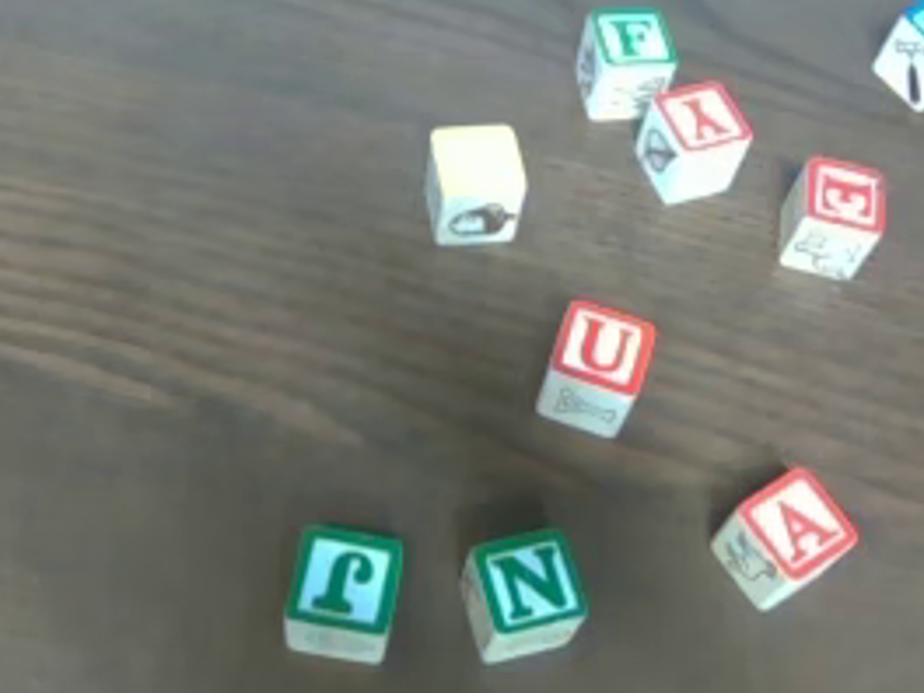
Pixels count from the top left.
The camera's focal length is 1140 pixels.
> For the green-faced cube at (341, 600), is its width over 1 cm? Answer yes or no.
Yes.
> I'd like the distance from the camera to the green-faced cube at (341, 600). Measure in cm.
33 cm or so.
